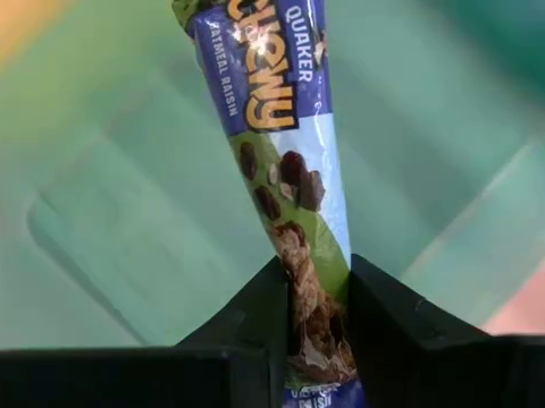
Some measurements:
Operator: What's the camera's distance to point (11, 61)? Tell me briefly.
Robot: Close to 19.4 cm.
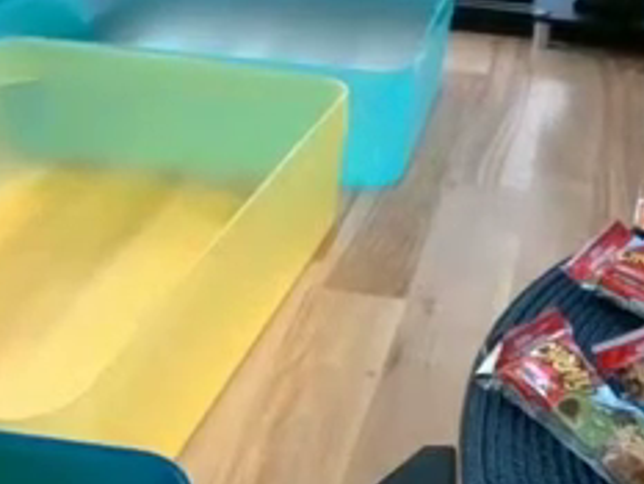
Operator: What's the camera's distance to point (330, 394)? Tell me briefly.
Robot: Close to 36.0 cm.
